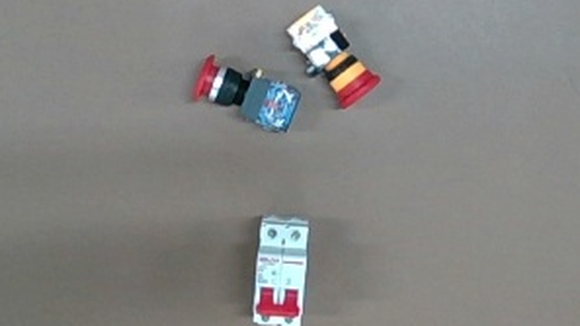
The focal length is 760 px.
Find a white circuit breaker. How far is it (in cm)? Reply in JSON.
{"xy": [286, 235], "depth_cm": 56.4}
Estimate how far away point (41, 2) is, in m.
0.595
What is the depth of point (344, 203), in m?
0.607
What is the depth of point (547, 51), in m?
0.607
